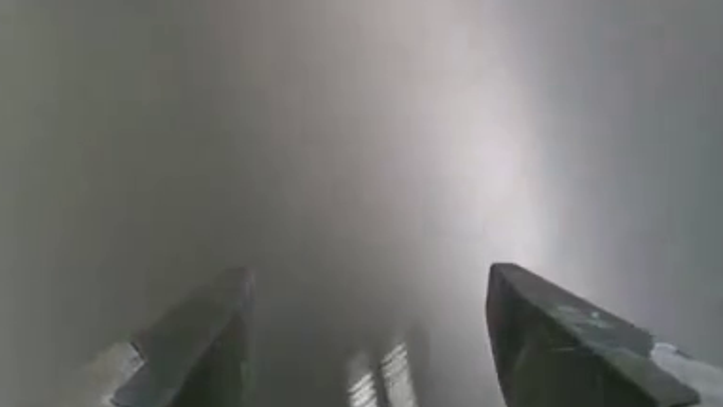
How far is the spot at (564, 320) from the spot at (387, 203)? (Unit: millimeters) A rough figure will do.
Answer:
112 mm
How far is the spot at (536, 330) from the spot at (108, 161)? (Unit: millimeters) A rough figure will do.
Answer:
155 mm
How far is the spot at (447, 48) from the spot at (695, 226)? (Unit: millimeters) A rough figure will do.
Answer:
93 mm
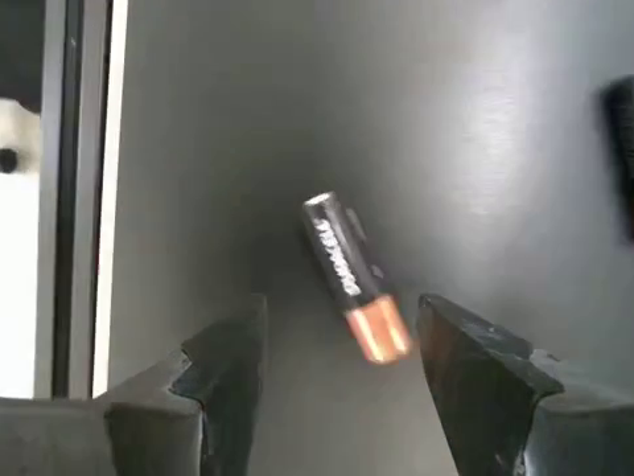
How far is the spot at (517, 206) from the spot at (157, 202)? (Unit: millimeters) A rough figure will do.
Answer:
115 mm
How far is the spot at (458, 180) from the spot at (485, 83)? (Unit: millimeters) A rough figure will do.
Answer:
30 mm
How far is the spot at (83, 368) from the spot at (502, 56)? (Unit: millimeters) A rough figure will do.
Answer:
172 mm
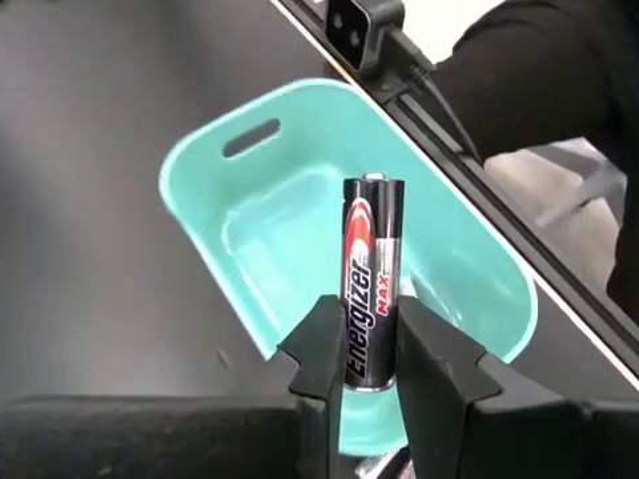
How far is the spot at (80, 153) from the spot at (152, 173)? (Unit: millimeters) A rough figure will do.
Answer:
49 mm
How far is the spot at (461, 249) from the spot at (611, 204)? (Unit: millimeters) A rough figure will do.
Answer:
1090 mm
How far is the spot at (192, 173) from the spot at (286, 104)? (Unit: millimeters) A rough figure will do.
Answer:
58 mm
